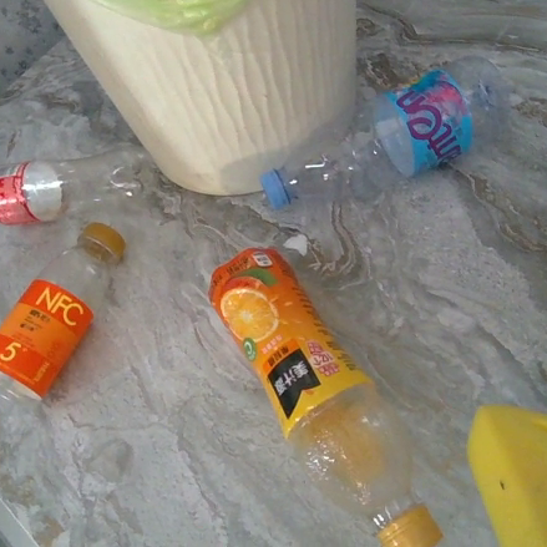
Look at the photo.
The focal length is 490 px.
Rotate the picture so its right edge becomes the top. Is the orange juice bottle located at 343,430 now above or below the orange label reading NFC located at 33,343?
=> above
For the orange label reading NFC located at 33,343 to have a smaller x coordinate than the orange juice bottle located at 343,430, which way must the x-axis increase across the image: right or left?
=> right
